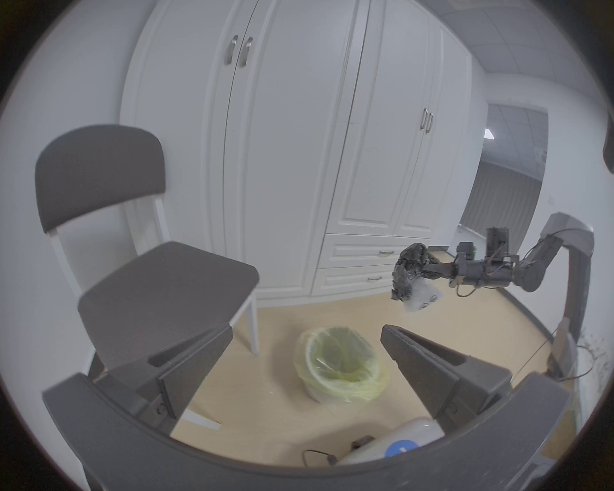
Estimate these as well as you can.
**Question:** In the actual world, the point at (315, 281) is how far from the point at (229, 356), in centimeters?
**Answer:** Roughly 52.4 centimetres.

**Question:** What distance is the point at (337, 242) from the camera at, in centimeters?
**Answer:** Roughly 74.1 centimetres.

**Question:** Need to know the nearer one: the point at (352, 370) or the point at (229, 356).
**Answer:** The point at (352, 370).

